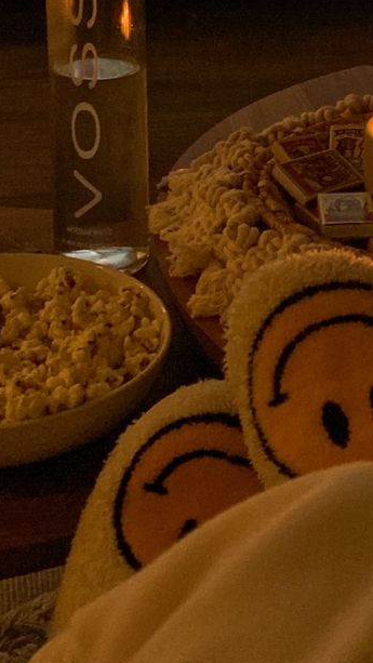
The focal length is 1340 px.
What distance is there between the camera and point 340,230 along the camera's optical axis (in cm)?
95

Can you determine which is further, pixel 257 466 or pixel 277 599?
pixel 257 466

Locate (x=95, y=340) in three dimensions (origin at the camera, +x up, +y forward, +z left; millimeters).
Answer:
(-5, 818, 55)

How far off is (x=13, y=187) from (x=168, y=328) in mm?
1426

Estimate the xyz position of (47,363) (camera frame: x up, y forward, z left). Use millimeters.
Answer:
(-19, 798, 83)

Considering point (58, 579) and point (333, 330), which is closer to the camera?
point (333, 330)

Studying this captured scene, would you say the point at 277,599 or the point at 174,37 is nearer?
the point at 277,599

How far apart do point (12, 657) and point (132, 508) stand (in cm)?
50

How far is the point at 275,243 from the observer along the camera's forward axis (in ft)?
2.99

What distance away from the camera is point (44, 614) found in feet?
3.64

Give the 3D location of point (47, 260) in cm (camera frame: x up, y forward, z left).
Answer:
(5, 92, 10)

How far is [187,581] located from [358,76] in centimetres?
107

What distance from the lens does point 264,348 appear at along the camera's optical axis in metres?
0.58

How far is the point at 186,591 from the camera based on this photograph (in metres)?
0.42

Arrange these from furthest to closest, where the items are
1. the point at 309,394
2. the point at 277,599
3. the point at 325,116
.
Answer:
the point at 325,116
the point at 309,394
the point at 277,599

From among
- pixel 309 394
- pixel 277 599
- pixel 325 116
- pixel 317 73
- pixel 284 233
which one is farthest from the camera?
pixel 317 73

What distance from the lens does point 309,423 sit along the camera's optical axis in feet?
1.84

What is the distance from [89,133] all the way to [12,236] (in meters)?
0.16

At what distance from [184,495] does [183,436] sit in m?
0.03

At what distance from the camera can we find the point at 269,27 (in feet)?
10.1

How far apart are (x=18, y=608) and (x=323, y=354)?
0.63 m

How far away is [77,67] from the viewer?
969mm

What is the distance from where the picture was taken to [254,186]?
40.6 inches
